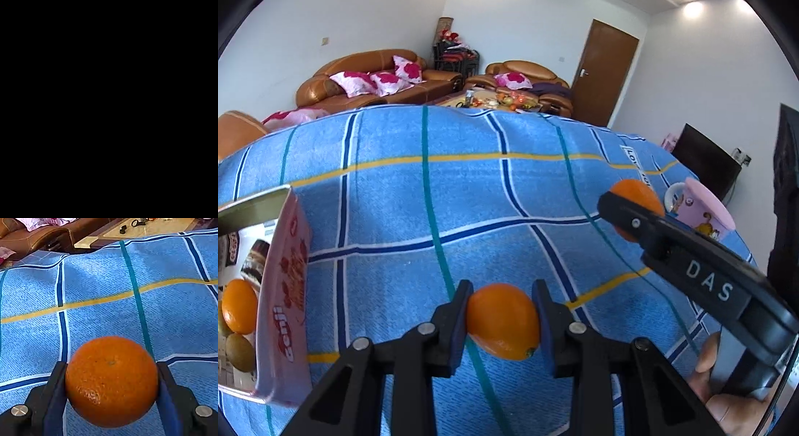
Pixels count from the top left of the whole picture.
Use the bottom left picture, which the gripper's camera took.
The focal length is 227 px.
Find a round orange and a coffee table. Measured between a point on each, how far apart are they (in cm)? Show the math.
Round orange: at (111, 381), depth ≈ 9.4 cm
Coffee table: at (161, 224), depth ≈ 146.4 cm
Difference across the image ≈ 71.6 cm
Depth difference = 146.4 - 9.4 = 137.0 cm
Distance = sqrt(difference across the image^2 + depth difference^2) = sqrt(71.6^2 + 137.0^2) = 154.6 cm
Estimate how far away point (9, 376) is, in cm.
20.6
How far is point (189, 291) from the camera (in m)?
0.206
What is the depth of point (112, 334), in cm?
22.0
